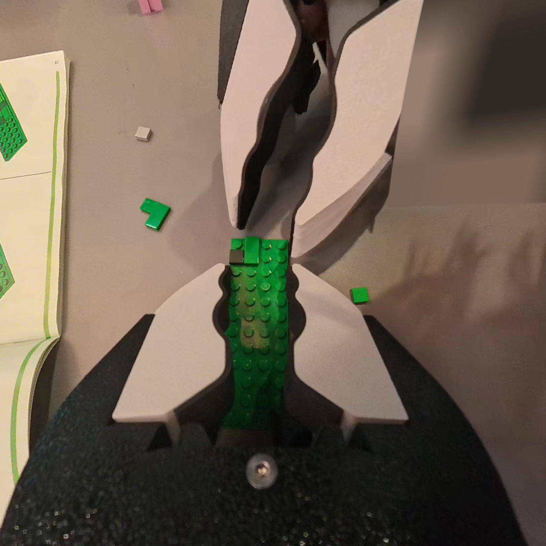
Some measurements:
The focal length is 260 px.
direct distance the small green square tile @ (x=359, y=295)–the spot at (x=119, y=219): 14.4 cm
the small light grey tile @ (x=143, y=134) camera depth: 17.0 cm
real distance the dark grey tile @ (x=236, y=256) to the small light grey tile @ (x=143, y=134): 10.5 cm
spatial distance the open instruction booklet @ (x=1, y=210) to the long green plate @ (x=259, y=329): 16.7 cm
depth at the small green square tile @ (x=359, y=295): 14.2 cm
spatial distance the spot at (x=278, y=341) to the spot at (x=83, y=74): 22.9 cm
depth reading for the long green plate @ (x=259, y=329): 13.3 cm
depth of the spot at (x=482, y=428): 12.7 cm
